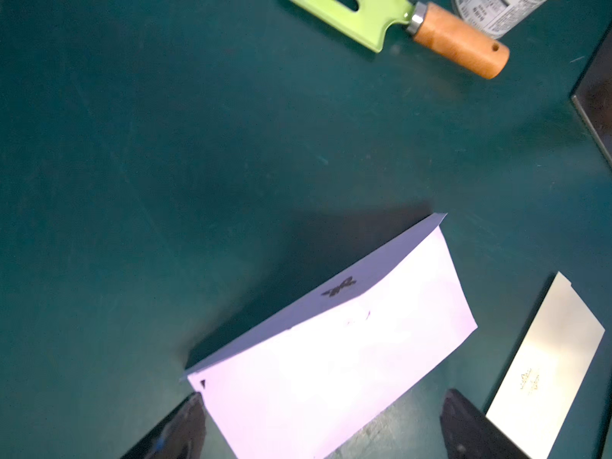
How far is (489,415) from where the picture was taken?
8.92 inches

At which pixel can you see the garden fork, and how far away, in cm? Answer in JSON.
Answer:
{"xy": [457, 43], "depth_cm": 19.6}

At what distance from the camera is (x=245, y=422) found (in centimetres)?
17.5

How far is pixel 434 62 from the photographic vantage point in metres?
0.218

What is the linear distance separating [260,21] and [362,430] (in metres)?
0.292

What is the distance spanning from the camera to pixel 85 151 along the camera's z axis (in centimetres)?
15.9

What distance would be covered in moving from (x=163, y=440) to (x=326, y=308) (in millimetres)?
113

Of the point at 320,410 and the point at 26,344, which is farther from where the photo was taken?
the point at 320,410

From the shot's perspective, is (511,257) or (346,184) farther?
(511,257)

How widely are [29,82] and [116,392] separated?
0.169 m

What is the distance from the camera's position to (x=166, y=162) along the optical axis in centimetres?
16.9

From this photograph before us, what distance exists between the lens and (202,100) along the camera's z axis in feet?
0.572

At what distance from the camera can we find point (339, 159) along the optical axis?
0.196 meters

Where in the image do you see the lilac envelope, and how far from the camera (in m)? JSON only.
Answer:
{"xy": [330, 358], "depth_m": 0.190}

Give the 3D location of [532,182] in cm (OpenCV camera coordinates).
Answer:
(22.9, -4.4, 24.6)

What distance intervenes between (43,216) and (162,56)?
110mm

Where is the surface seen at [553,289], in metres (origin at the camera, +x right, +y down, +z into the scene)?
(0.264, 0.060, 0.252)

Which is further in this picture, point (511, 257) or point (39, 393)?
point (511, 257)

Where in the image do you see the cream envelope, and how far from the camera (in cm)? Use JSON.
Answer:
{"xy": [545, 358], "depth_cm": 24.7}

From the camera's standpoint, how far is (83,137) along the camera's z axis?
6.26 inches
